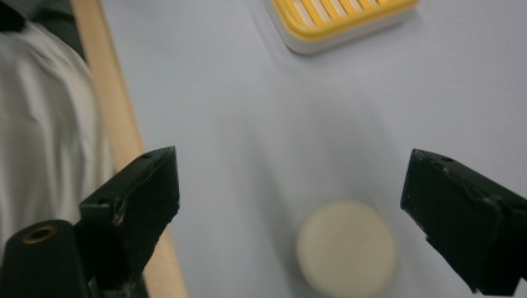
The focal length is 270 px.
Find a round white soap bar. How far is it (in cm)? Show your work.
Pixel: (346, 255)
Endpoints: (297, 248), (394, 248)
Size in pixels = 394 - 297 = 97 px
Real size ≈ 6.3 cm
Depth = focal length * real size / size in pixels = 270 * 6.3 / 97 = 17.5 cm
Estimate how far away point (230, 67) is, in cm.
24.9
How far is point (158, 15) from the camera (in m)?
0.26
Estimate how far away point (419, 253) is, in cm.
20.8
